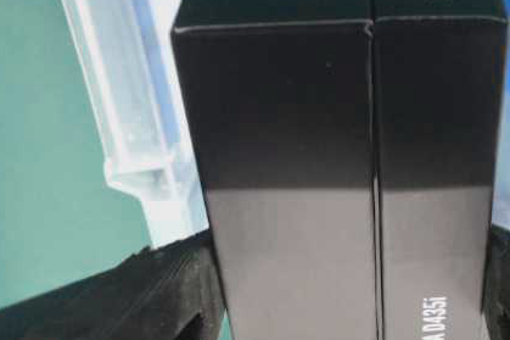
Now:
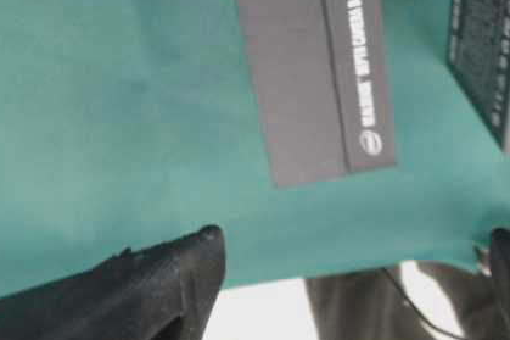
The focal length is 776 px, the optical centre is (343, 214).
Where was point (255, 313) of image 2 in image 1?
out of view
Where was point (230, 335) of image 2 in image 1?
out of view
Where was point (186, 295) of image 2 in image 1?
on the gripper
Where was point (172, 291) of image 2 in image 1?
on the gripper
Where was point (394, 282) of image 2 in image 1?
out of view
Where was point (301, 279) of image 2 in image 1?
out of view
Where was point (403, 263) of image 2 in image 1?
out of view
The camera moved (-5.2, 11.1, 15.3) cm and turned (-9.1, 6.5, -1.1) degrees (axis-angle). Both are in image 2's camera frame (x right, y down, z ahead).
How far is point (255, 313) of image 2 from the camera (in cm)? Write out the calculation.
Match in image 1: out of view, so can't triangulate
Depth by eye ≈ 48.1 cm
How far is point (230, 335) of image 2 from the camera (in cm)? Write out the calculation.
Match in image 1: out of view, so can't triangulate
Depth by eye ≈ 48.8 cm
